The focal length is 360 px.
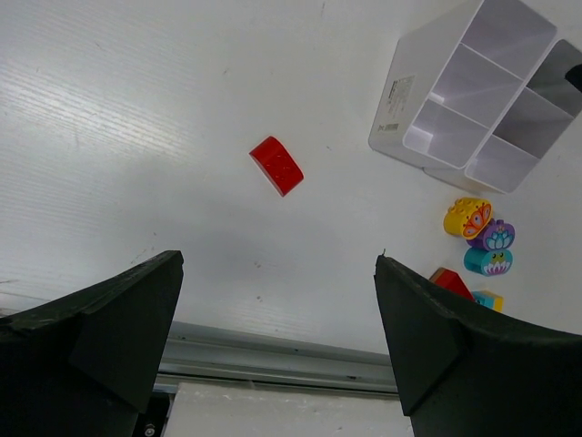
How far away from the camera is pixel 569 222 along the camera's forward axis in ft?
2.005

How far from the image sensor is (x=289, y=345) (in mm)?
453

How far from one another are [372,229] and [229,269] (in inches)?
7.50

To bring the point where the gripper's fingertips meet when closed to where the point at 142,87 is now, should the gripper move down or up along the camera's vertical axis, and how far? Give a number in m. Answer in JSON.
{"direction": "up", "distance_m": 0.146}

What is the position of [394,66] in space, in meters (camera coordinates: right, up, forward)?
(0.124, 0.186, 0.427)

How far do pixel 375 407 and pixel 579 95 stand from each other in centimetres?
47.3

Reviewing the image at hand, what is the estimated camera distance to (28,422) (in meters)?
0.068

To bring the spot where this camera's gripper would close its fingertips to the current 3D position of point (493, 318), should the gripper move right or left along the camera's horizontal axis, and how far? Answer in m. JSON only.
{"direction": "right", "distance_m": 0.053}

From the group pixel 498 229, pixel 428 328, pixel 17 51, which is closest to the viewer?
pixel 428 328

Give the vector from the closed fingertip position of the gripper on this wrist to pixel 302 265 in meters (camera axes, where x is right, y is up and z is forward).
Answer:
(0.020, -0.037, 0.287)

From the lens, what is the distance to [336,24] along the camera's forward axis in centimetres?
40.2

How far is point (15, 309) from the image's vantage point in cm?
33.4

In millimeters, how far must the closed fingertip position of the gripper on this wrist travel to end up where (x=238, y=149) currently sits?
259

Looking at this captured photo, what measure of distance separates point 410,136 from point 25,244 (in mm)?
441

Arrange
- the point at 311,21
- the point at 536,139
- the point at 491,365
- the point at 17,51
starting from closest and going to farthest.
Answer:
1. the point at 491,365
2. the point at 17,51
3. the point at 311,21
4. the point at 536,139

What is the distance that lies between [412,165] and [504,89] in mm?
132

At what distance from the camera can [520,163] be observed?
0.445 meters

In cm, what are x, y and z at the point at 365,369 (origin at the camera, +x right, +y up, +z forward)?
(10.6, -21.1, 50.8)

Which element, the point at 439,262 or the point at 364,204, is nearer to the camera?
the point at 364,204

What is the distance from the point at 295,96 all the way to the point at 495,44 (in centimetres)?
23.0

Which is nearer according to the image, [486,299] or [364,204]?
[364,204]

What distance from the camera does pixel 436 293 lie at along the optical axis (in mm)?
99

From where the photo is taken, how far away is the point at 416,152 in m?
0.388

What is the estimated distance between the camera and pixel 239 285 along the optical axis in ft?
1.350

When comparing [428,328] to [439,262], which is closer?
[428,328]

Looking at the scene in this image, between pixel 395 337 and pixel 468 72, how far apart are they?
0.364 metres

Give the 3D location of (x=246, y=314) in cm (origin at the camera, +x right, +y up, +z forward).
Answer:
(-5.2, -10.9, 42.0)
